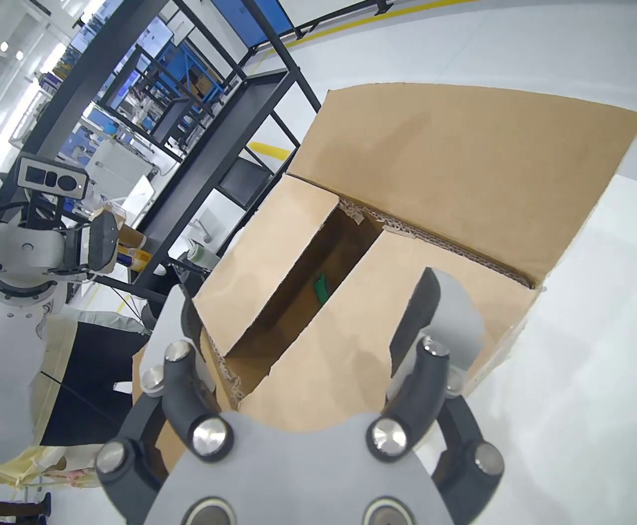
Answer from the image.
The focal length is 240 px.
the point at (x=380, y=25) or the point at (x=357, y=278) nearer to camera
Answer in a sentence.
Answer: It's the point at (x=357, y=278).
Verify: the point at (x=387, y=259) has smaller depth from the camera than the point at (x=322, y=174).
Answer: yes
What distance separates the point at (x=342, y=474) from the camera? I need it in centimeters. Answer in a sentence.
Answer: The camera is 5.3 centimeters from the point at (x=342, y=474).
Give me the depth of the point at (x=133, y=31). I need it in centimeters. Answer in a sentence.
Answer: The point at (x=133, y=31) sits about 49.6 centimeters away.
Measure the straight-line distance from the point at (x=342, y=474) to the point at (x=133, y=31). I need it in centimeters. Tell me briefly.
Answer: Best guess: 84.3 centimeters.
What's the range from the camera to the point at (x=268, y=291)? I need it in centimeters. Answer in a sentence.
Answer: It's roughly 26.7 centimeters from the lens.
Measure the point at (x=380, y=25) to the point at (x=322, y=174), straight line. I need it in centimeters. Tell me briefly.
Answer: Best guess: 264.3 centimeters.
